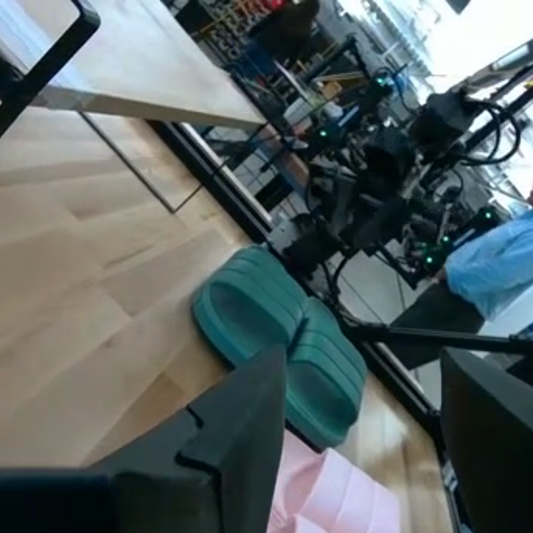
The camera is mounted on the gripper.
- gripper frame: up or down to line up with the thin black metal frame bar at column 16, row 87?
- up
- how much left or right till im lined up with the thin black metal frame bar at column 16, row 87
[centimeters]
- left 11.2 centimeters
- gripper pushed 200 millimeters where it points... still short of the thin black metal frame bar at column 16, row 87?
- no
